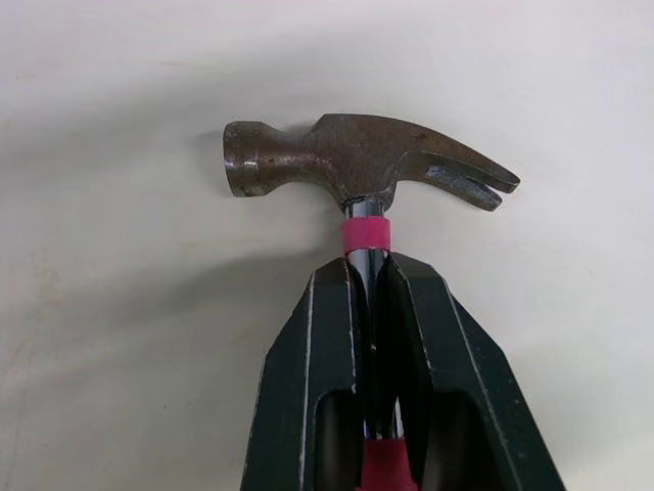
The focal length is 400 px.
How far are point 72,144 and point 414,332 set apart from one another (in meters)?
0.10

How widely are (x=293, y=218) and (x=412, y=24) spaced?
7.6cm

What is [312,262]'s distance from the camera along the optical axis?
0.11m

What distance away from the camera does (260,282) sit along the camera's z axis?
0.334 feet

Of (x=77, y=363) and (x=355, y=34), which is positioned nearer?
(x=77, y=363)

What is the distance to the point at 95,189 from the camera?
106 mm

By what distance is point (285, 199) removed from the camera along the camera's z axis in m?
0.11

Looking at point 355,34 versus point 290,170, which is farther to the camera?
point 355,34

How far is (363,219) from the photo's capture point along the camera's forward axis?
0.09 metres

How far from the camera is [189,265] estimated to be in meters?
0.10

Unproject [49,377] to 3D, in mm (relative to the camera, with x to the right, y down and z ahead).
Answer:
(-65, 31, 93)

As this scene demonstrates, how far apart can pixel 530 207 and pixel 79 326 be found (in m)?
0.13

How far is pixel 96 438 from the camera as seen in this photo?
8.8 centimetres

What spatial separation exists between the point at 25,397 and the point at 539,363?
125 millimetres

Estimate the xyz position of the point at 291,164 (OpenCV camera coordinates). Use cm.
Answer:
(-0.9, -2.1, 10.0)

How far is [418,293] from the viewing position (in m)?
0.07

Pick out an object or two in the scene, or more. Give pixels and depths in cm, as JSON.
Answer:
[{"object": "hammer", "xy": [368, 165], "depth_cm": 10.0}]
